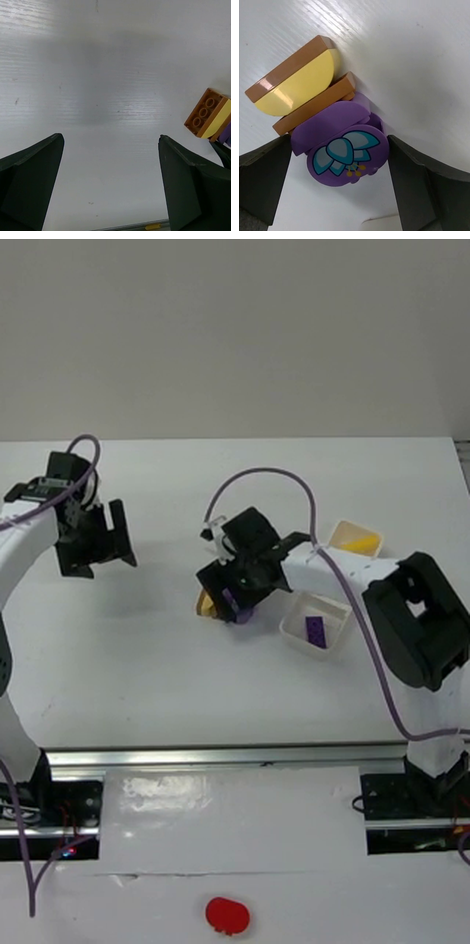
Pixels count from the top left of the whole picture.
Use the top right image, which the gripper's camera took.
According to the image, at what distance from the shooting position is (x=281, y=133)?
12.9cm

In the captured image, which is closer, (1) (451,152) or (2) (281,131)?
(2) (281,131)

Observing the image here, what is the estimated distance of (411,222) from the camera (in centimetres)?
9.3

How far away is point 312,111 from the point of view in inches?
4.82

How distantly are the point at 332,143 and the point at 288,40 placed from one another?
8.2 centimetres

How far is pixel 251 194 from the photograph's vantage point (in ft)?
0.28

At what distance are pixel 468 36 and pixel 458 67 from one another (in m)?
0.02

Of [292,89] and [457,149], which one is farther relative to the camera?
[457,149]

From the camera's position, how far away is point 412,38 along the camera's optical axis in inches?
5.22

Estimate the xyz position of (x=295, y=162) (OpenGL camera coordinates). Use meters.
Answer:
(-0.055, -0.044, -0.175)

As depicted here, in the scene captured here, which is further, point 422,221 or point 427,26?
point 427,26

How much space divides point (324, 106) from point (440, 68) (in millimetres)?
87

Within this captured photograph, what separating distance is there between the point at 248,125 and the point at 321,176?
8.3 centimetres

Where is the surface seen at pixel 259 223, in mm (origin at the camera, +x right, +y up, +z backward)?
(-49, -56, -94)

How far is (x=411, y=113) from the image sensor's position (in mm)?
151

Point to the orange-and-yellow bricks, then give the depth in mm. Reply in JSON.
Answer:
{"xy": [298, 82], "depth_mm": 116}

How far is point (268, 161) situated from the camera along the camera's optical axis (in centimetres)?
10.5

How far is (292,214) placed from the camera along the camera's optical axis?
198mm
